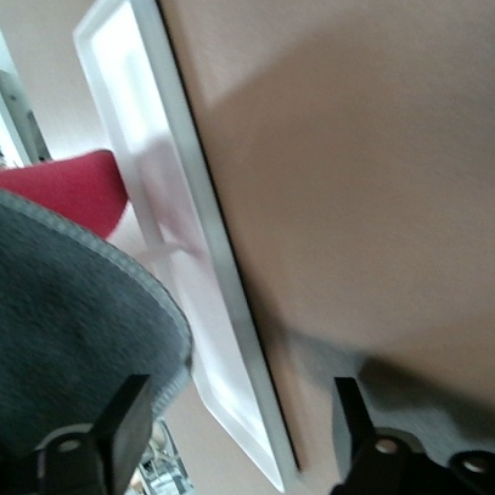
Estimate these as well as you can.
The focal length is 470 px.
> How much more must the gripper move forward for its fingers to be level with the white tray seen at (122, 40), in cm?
about 5.4 cm
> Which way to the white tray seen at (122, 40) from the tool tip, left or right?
left
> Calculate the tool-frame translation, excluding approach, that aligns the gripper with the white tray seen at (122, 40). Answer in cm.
left by 5.5 cm and up by 13.7 cm
